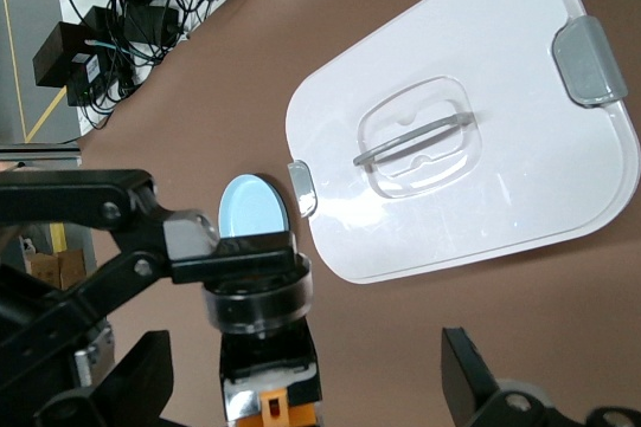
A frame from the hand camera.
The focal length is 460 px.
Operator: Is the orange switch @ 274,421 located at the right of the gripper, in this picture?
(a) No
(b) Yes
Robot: a
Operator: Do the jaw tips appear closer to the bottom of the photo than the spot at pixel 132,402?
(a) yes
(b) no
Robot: b
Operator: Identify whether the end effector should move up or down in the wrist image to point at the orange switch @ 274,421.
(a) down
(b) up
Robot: a
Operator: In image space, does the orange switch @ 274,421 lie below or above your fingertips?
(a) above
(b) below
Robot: b
